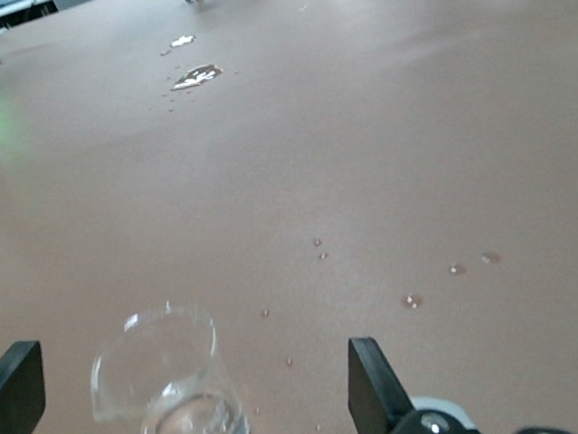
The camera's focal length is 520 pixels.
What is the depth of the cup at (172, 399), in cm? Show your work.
Actual span ≈ 5.8 cm
Edges: (112, 420), (227, 380)
Span in the image = √((227 − 112)² + (420 − 380)²) = 122 px
Depth = focal length × actual span ÷ span in the image = 520 × 5.8 ÷ 122 = 24.7 cm
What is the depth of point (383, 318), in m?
0.252
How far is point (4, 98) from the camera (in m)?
0.899
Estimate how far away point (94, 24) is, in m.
1.314
